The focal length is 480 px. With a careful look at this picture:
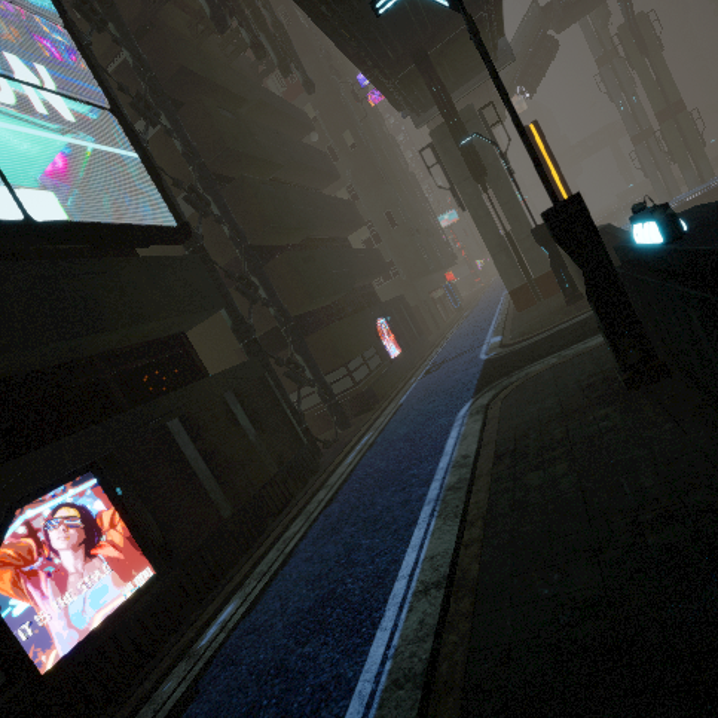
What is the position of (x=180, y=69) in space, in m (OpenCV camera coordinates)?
(-6.07, -9.87, 17.03)

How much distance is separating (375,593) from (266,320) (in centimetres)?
1374

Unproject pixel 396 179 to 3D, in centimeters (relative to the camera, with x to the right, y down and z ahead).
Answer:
(306, -1442, 3912)

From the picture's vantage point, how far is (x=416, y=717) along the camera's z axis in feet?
11.6

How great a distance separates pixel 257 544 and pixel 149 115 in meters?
12.8

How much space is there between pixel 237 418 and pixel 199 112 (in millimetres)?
11917

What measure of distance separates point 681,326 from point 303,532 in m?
6.91

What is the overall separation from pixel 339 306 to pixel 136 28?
43.5 feet

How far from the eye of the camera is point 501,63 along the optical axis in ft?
78.2

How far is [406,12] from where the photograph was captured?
630 inches

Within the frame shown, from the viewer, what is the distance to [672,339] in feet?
20.2

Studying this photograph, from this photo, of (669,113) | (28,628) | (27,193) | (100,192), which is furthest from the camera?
(669,113)

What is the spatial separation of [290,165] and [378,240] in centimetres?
1288

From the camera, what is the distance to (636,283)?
670 centimetres

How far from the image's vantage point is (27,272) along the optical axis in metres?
8.25

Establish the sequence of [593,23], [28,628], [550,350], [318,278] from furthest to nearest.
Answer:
[593,23]
[318,278]
[550,350]
[28,628]

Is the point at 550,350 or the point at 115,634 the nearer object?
the point at 115,634

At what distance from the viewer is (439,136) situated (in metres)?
21.7

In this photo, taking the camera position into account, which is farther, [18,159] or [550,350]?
[550,350]

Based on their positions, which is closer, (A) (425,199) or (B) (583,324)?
(B) (583,324)

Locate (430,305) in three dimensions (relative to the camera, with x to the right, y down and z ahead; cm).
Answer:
(548, -400, 3627)

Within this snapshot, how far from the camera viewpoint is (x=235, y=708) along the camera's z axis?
4.81 m

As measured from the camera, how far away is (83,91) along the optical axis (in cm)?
1129
